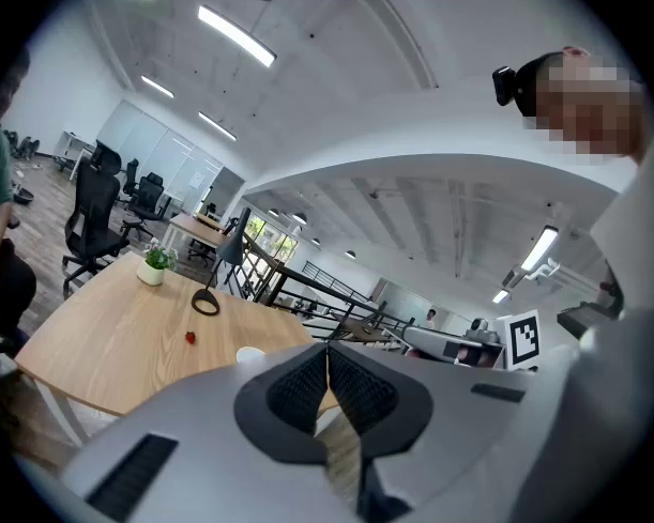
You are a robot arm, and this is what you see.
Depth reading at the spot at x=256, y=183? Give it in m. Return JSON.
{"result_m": 4.1}
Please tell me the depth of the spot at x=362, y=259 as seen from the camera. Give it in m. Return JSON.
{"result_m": 6.5}
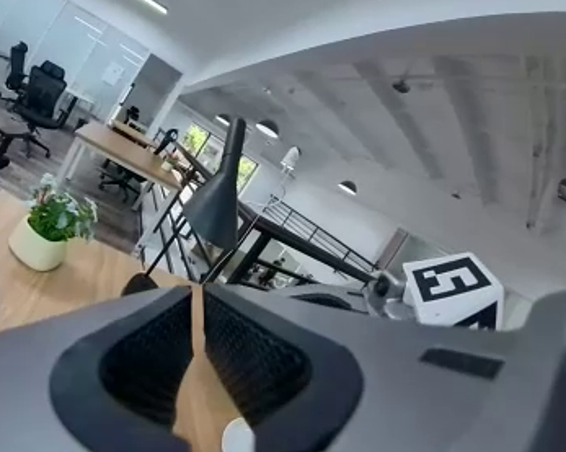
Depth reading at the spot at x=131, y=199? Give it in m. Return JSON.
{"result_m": 2.8}
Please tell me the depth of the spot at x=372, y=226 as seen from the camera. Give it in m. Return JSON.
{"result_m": 6.5}
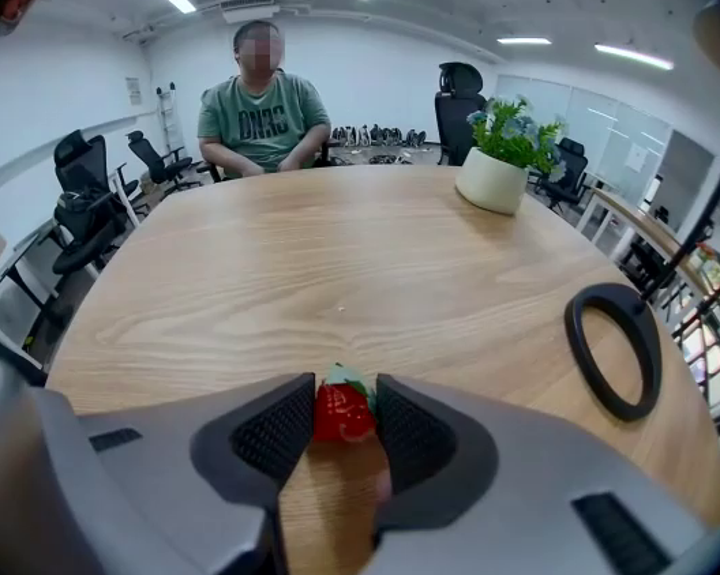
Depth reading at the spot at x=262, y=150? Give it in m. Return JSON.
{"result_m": 0.7}
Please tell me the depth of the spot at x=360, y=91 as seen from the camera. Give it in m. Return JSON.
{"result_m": 3.2}
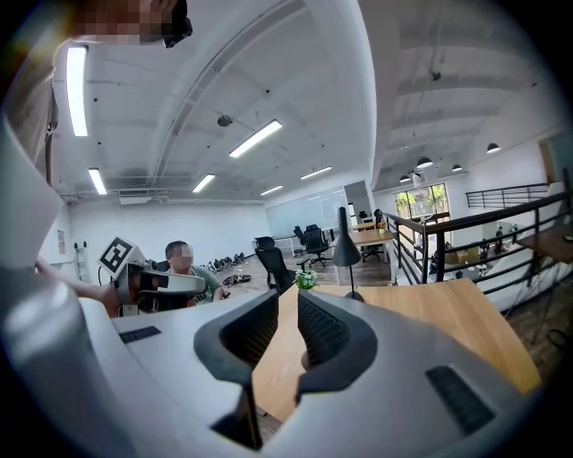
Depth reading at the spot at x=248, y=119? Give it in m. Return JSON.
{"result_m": 2.4}
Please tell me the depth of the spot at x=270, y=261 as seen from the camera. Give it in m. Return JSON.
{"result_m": 1.7}
